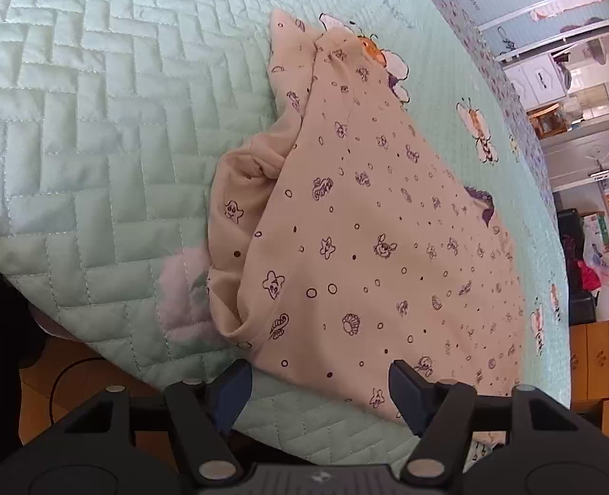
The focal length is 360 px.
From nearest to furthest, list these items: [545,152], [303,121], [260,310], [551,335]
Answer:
[260,310]
[303,121]
[551,335]
[545,152]

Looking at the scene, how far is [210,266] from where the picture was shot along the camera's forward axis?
14.8cm

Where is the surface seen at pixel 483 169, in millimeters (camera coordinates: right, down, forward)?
(284, -131, 508)

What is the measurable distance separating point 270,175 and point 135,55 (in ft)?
0.32

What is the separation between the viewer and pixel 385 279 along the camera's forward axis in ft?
0.71

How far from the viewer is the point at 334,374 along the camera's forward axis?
0.568ft

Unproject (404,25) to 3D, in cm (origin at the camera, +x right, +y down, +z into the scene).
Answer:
(14.5, -34.2, 44.8)

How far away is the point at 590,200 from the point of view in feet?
7.05

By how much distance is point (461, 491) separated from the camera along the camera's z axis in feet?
0.15

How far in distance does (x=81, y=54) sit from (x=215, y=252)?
0.12m

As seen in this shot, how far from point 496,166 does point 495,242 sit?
246 millimetres

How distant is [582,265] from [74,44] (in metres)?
2.43

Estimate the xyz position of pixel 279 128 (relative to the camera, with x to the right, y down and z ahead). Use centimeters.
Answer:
(-1.4, -6.3, 18.1)

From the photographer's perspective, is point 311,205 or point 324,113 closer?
point 311,205

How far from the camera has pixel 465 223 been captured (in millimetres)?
334

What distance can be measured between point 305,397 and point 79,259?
0.13m

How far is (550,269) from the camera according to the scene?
0.82 metres

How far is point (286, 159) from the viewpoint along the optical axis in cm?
17.2

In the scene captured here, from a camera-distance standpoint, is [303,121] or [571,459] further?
[303,121]

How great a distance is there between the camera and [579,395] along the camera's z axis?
1.14 metres

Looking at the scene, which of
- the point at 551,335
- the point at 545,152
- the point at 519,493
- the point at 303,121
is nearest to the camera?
the point at 519,493

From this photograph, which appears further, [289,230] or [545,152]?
[545,152]

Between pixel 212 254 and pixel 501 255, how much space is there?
40.0cm
